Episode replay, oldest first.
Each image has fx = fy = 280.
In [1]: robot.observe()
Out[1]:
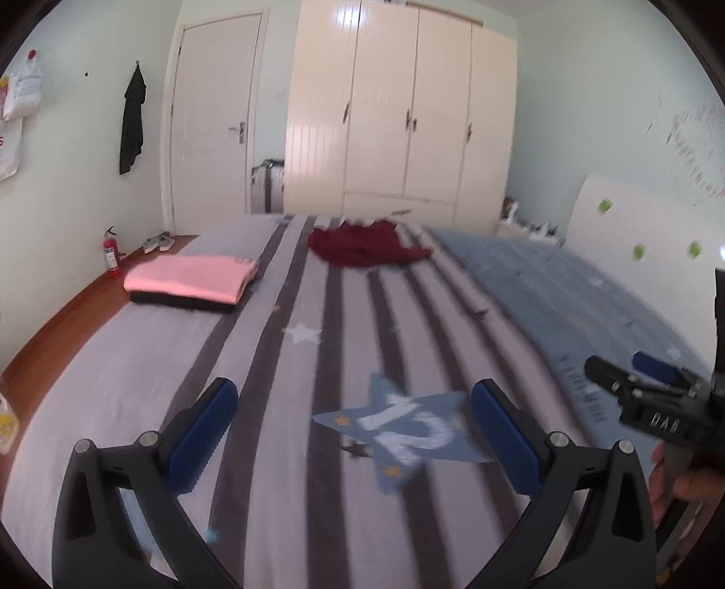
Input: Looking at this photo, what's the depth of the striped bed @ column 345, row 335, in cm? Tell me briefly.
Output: Around 47 cm.
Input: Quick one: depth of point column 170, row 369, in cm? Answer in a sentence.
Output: I'd estimate 34 cm.
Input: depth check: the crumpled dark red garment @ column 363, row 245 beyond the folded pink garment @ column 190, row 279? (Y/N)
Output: Y
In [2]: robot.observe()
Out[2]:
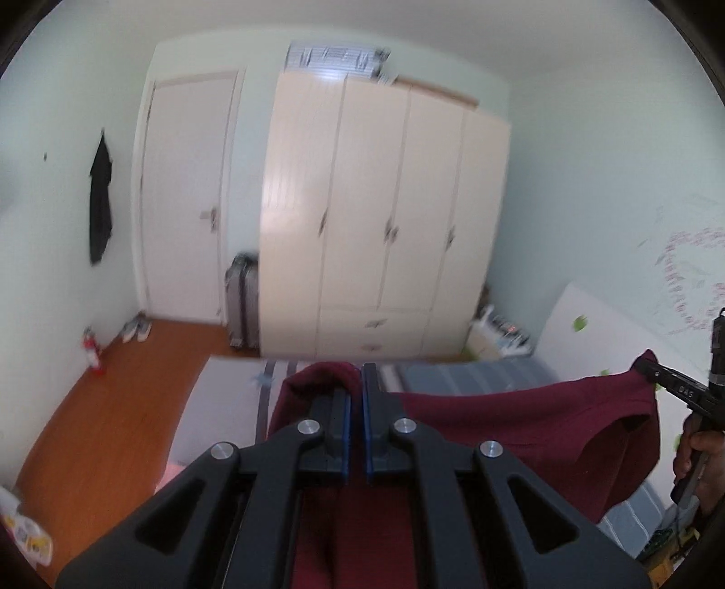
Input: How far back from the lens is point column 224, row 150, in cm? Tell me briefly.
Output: Around 169 cm.
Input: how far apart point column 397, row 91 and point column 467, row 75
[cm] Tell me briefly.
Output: roughly 99 cm
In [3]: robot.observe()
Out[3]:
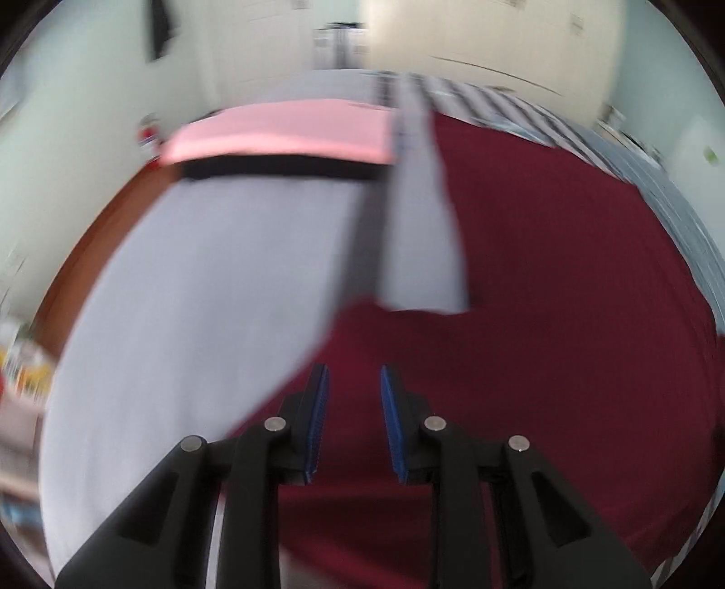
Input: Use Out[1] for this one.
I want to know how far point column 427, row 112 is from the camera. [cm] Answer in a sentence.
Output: It's 155 cm away.
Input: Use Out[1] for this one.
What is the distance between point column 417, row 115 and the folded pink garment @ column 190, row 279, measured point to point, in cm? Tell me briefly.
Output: Looks like 175 cm.
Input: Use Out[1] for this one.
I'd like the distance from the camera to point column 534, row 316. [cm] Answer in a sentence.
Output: That's 60 cm.
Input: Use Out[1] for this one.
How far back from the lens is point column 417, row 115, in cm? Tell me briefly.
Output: Maybe 156 cm.
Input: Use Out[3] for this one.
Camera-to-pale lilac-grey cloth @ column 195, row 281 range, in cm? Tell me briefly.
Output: Looks like 21 cm.
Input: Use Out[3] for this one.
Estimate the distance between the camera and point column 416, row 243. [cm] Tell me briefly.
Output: Roughly 24 cm from the viewpoint.
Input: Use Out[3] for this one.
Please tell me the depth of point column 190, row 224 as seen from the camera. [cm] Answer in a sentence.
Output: The camera is 26 cm from point column 190, row 224.
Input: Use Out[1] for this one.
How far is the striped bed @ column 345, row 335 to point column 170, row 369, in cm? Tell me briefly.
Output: About 30 cm, straight-line.
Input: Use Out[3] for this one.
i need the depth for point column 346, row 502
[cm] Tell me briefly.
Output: Depth: 12 cm.
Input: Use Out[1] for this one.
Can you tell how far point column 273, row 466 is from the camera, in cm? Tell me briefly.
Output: 25 cm.
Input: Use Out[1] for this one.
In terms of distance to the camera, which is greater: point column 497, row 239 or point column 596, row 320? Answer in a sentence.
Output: Point column 497, row 239, it's more distant.
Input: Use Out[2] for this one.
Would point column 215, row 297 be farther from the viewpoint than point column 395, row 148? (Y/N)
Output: Y
